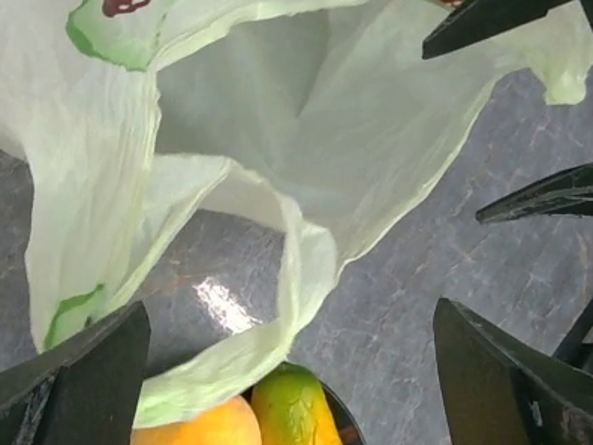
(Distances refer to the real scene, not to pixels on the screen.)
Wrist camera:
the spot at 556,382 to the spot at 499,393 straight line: 12 mm
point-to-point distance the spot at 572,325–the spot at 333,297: 278 mm
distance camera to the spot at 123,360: 127 mm
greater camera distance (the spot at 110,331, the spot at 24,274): the spot at 24,274
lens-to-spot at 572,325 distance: 584 mm
